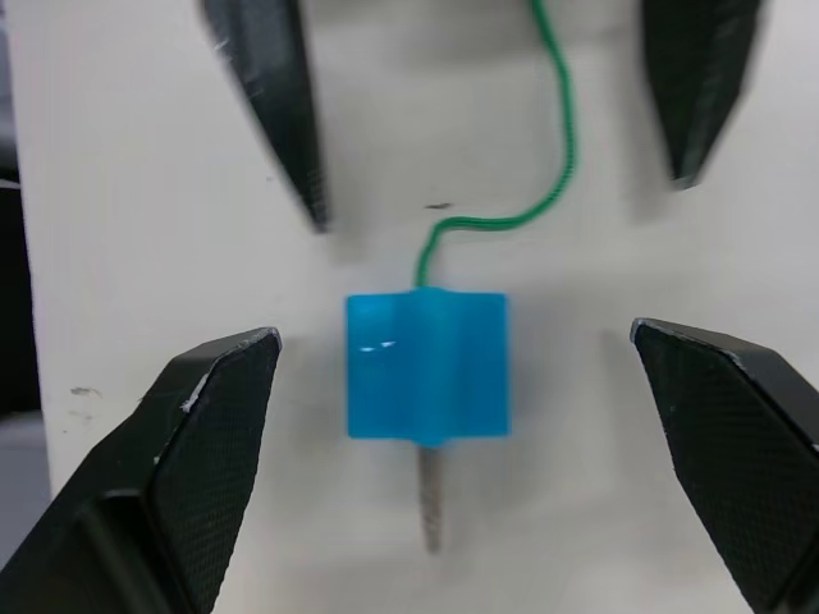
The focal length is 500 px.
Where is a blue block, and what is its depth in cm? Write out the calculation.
Pixel: (429, 365)
Endpoints: (425, 286), (429, 446)
Apparent size = sqrt((429 - 425)^2 + (446 - 286)^2) = 160 px
True size ≈ 3.1 cm
Distance from the camera = focal length * true size / apparent size = 500 * 3.1 / 160 = 9.7 cm
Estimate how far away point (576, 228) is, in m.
0.12
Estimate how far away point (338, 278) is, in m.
0.12
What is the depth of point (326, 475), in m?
0.11
